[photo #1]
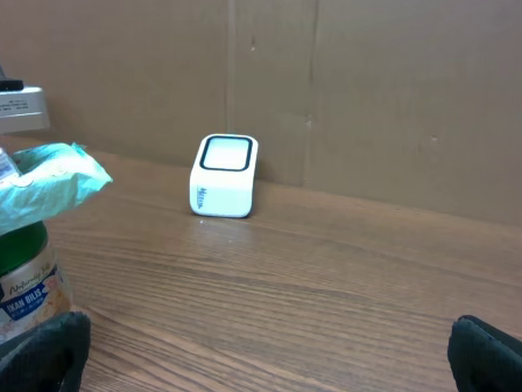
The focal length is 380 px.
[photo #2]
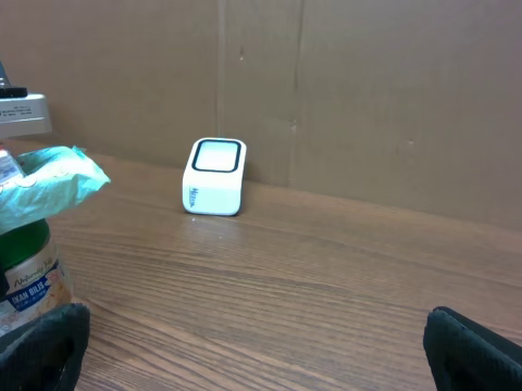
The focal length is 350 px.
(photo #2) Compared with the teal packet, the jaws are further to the right in the image.
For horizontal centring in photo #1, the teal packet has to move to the right.
